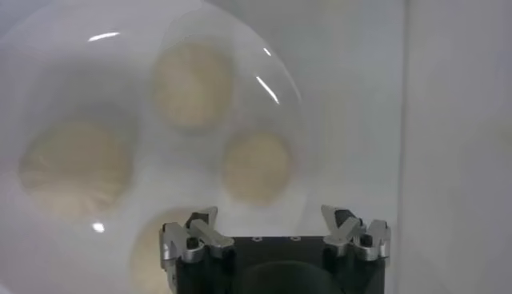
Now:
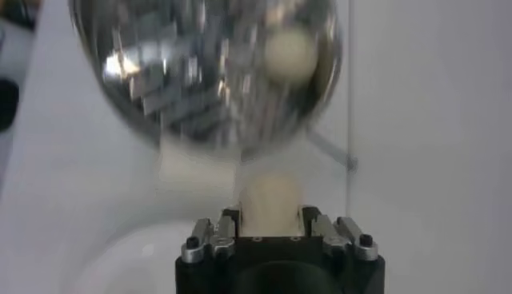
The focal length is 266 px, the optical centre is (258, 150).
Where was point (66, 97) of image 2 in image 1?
out of view
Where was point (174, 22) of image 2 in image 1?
out of view
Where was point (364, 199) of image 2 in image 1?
[425, 24]
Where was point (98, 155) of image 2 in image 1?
out of view
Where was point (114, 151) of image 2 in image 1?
out of view
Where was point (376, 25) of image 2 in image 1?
out of view
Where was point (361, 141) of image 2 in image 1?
out of view
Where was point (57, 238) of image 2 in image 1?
out of view
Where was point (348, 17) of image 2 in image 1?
out of view
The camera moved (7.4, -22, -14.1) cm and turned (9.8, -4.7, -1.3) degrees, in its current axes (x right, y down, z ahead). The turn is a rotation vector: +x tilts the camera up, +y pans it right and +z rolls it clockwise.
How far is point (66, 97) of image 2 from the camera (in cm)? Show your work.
Same point in image 1: out of view, so can't triangulate
Depth ≈ 41.4 cm
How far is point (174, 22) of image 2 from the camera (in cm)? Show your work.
Same point in image 1: out of view, so can't triangulate
Depth ≈ 33.2 cm
